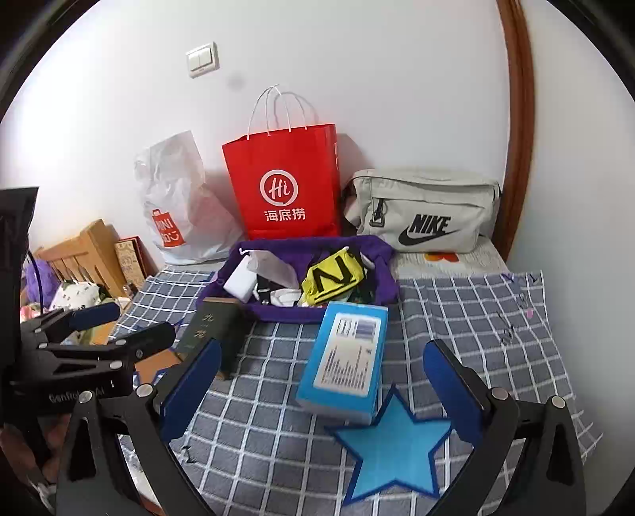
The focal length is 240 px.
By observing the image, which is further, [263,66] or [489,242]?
[489,242]

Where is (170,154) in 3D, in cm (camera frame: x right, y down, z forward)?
(-31.4, -23.8, 38.9)

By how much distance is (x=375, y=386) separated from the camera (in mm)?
255

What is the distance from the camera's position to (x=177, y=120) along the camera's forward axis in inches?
19.48

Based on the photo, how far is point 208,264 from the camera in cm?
57.2

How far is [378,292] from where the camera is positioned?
42.1cm

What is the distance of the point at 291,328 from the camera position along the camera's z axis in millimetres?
400

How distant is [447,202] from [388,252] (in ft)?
0.57

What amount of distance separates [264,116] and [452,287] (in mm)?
574

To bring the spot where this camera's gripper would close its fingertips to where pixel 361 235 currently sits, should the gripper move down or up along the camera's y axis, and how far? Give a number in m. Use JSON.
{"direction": "up", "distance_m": 0.112}

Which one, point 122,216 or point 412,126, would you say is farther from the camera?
point 122,216

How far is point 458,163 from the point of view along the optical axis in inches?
20.57

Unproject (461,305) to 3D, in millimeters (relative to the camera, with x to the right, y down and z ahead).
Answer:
(255, 64, 396)

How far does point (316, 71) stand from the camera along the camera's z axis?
423mm

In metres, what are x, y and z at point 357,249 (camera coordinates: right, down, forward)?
(0.066, -0.040, 0.467)

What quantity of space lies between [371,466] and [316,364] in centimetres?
14.9

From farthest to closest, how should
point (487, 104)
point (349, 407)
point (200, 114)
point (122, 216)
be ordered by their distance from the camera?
point (122, 216) → point (200, 114) → point (487, 104) → point (349, 407)

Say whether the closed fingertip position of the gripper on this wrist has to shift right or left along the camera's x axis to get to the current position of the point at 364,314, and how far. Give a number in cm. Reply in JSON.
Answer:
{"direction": "right", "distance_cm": 5.6}

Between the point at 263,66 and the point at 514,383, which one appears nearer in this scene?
the point at 514,383

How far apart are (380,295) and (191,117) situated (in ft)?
2.12

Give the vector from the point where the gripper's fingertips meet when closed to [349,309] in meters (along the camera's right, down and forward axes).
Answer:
(0.036, 0.018, 0.215)

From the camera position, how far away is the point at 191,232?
19.36 inches

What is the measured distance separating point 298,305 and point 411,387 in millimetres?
237

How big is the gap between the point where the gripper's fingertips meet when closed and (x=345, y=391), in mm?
159

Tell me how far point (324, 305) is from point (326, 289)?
0.090ft

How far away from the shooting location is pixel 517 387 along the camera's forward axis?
244 millimetres

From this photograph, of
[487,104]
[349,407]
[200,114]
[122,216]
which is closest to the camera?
[349,407]
